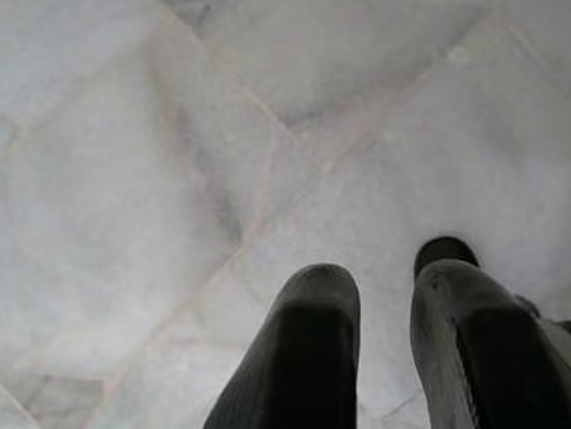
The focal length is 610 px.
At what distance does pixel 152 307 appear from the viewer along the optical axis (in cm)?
71.4

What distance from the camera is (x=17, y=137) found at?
29.77 inches

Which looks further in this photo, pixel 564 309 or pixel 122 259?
pixel 122 259

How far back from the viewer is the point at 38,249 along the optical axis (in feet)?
2.46

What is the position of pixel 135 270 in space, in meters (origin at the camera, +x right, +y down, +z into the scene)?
(-0.172, 0.065, 0.720)

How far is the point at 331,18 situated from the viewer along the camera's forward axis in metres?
0.67

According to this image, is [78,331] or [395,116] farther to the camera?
[78,331]

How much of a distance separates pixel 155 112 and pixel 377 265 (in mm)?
308

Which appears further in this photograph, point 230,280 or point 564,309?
point 230,280

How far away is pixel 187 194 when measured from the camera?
70.7 centimetres

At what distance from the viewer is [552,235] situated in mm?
618

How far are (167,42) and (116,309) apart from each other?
0.31m

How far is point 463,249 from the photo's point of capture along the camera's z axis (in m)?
0.63

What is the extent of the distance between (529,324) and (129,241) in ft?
2.25

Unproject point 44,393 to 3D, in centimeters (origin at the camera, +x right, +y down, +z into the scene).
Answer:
(-28.7, 21.5, 74.4)

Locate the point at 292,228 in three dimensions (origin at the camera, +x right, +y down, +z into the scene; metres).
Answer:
(0.008, 0.015, 0.679)

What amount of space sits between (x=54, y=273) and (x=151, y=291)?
122 mm

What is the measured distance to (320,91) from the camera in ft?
2.21

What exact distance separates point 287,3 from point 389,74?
0.457ft

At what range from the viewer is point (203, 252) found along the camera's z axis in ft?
2.30

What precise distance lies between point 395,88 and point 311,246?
0.20 m
